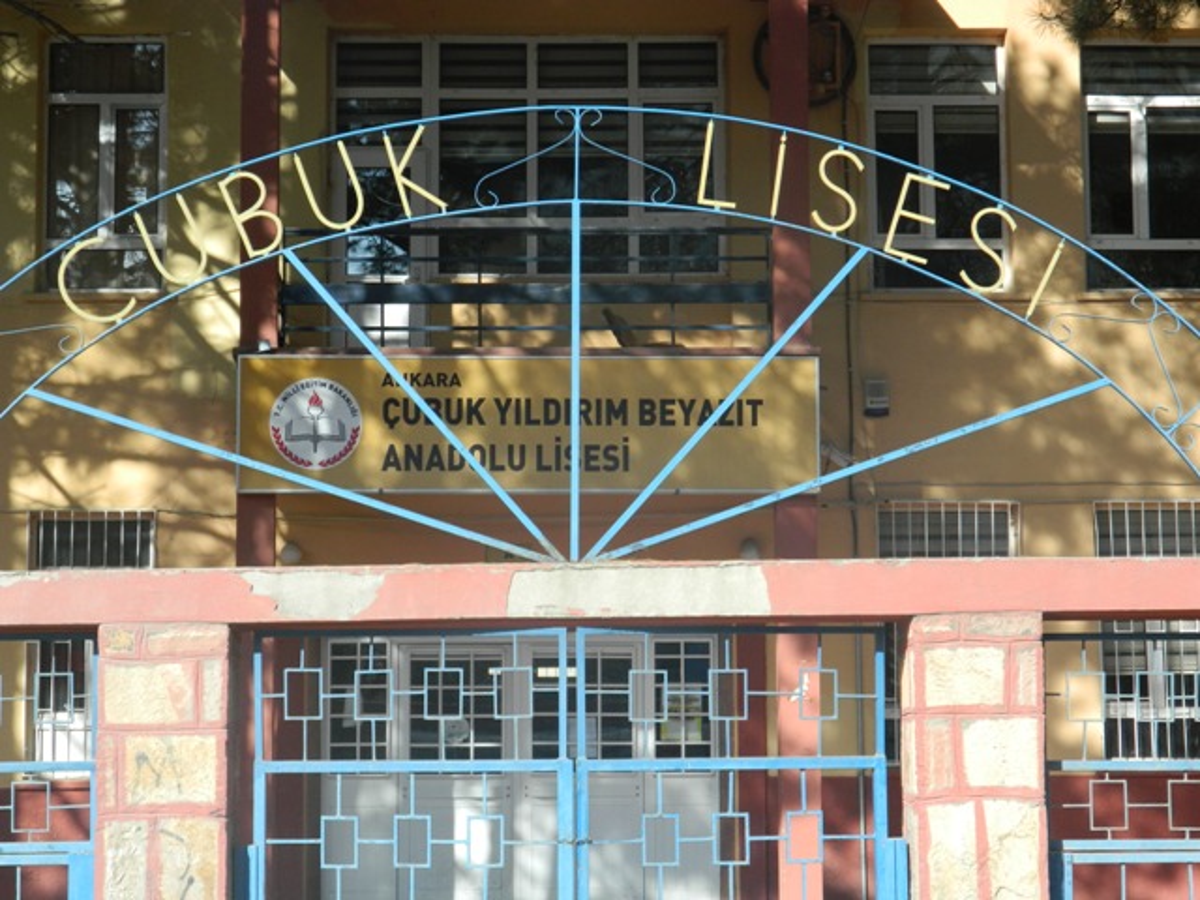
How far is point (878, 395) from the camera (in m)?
22.380
